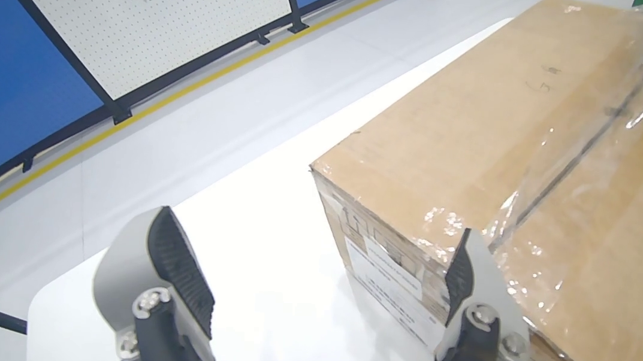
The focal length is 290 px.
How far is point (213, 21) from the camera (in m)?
1.949
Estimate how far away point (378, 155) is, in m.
0.187
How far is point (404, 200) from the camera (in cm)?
16.3
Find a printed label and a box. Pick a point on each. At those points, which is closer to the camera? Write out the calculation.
Printed label: at (376, 252), depth ≈ 19.8 cm
Box: at (501, 130), depth ≈ 17.8 cm
Compare the depths: 17.8 < 19.8
Closer to the camera: box
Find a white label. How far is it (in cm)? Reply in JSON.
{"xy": [429, 325], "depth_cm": 20.6}
